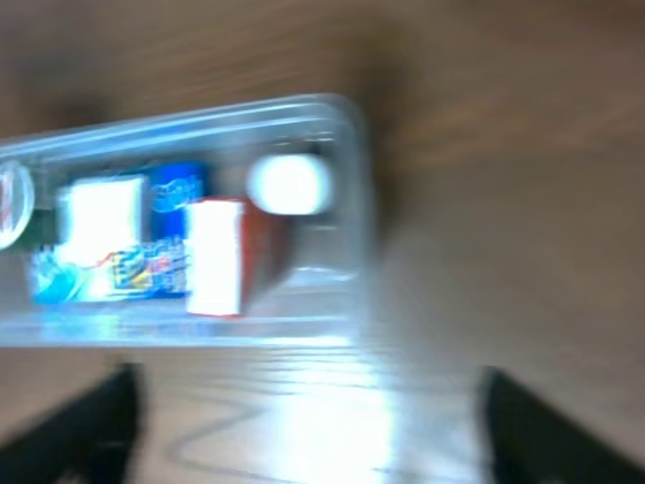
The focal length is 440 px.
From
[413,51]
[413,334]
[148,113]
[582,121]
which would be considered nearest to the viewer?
[582,121]

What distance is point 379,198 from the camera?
12.36 inches

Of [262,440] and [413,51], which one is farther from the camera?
[262,440]

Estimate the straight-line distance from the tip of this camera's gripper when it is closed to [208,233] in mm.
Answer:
177

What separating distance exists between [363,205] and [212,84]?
15.1 centimetres

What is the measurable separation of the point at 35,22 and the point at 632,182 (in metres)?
0.481

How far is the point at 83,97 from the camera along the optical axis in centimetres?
36.8

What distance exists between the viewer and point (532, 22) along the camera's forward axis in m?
0.276

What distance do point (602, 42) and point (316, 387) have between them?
0.305 m

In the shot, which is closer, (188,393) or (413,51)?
(413,51)

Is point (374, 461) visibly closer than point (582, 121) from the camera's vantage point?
No

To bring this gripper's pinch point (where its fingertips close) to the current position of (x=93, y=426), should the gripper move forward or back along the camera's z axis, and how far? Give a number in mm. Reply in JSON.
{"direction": "back", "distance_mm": 25}

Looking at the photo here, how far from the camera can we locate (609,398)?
290 mm

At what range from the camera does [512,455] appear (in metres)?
0.080

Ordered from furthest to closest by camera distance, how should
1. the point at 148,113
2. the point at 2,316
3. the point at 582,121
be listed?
the point at 2,316, the point at 148,113, the point at 582,121

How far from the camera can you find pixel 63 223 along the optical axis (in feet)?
1.020

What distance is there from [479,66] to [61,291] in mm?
365

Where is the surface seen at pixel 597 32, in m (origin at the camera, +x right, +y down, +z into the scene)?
(0.168, -0.128, 0.268)

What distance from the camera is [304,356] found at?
34.3 cm

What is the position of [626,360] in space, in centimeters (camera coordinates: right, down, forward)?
(19.7, 7.7, 28.5)

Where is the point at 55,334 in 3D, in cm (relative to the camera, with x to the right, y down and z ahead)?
(-24.4, 8.4, 39.1)

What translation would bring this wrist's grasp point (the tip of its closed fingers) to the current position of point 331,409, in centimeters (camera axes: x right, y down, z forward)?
(0.9, 9.7, 24.8)

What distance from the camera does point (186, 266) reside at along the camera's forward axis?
12.66 inches

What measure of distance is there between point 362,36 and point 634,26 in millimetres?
165

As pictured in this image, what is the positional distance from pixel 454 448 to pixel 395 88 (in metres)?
0.263

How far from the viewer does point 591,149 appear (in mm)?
276

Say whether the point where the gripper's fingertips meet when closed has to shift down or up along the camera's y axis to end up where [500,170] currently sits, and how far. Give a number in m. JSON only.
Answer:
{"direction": "up", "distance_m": 0.082}
